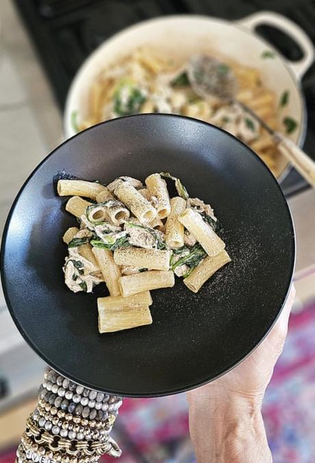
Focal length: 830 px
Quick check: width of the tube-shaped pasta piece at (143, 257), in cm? 1.6
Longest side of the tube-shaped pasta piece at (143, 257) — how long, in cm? 4.6
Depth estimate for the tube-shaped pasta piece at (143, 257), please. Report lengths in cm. 68.1
